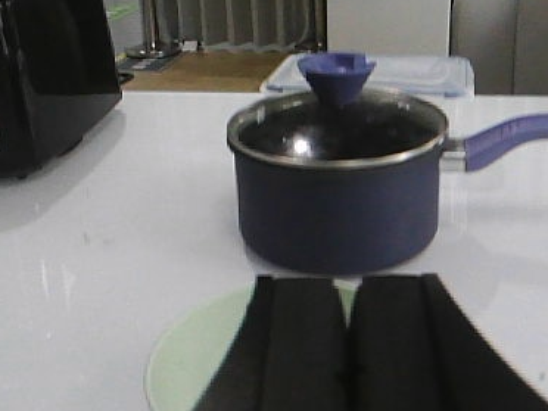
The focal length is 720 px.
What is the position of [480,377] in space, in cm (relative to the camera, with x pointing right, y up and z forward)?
(2.5, -2.1, 9.0)

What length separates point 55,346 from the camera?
0.482 m

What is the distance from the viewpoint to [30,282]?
1.826ft

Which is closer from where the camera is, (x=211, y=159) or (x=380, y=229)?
(x=380, y=229)

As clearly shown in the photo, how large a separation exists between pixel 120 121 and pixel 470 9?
94.3 centimetres

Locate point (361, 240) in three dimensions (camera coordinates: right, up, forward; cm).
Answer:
(6.2, -2.5, 51.7)

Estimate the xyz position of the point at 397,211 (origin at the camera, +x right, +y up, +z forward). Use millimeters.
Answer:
(88, -4, 515)

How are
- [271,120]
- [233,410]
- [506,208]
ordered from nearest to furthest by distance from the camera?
[233,410] → [271,120] → [506,208]

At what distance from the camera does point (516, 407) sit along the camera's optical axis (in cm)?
8.4

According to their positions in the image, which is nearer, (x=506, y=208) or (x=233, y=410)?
(x=233, y=410)

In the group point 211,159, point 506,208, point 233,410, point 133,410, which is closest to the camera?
point 233,410

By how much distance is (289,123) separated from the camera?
1.843 feet

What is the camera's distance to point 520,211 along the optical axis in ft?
1.996

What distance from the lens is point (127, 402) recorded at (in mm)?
431

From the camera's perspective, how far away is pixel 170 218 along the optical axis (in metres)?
0.635

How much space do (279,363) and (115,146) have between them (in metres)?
0.720

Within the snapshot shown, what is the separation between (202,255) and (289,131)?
0.118 m

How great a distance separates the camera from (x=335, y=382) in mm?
91

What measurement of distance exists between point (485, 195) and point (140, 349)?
1.095 feet

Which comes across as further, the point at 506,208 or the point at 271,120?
the point at 506,208

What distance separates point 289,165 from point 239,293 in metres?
0.107

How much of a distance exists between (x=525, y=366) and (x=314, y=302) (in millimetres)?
365

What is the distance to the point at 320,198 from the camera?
1.642 ft
